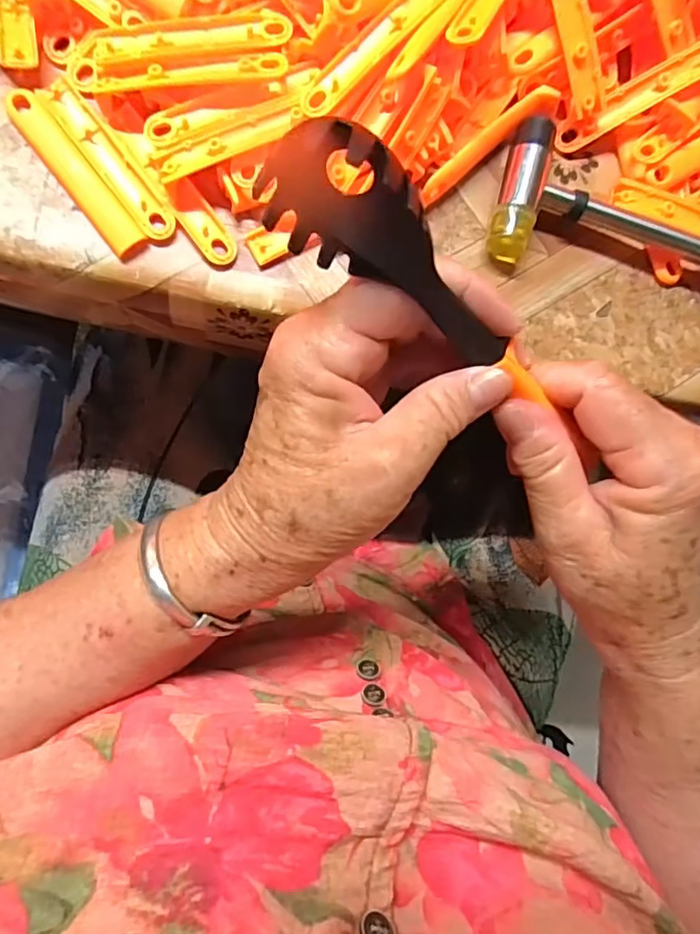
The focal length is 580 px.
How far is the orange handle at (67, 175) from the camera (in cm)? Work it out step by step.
Edges: (11, 92), (135, 252)
Physical size ~ 8.1 cm
Size in pixels = sqrt((135 - 11)**2 + (252 - 92)**2) = 202 px
Distance = focal length * physical size / size in pixels = 580 * 8.1 / 202 = 23.3 cm
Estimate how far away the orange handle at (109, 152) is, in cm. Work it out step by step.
Edges: (54, 83), (173, 234)
Physical size ~ 7.9 cm
Size in pixels = sqrt((173 - 54)**2 + (234 - 83)**2) = 192 px
Distance = focal length * physical size / size in pixels = 580 * 7.9 / 192 = 23.9 cm
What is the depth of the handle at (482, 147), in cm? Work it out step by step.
Edges: (420, 196), (559, 92)
Physical size ~ 7.7 cm
Size in pixels = sqrt((559 - 420)**2 + (196 - 92)**2) = 174 px
Distance = focal length * physical size / size in pixels = 580 * 7.7 / 174 = 25.7 cm
